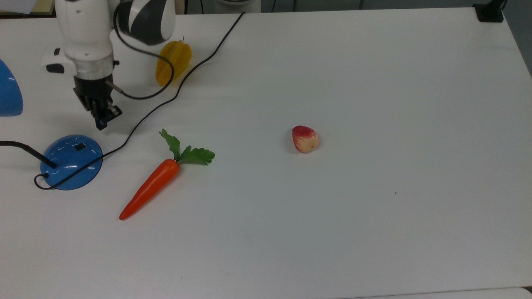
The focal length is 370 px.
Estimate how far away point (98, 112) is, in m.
0.819
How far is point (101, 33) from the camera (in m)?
0.659
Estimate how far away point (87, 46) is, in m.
0.664
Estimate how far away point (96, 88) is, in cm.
74.7
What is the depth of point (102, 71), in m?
0.718
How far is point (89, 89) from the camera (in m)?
0.745
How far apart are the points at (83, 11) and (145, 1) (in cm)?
11.3
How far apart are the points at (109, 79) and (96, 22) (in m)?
0.147
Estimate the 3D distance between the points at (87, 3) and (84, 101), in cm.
28.5
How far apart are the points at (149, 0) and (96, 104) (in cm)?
25.7
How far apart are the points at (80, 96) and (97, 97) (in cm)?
9.1
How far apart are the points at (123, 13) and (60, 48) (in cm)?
14.4
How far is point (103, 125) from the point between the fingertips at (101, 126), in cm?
2.4
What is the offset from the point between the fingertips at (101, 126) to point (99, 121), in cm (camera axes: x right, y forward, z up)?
0.8, -3.0, 0.9
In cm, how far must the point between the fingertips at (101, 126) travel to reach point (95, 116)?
3.7
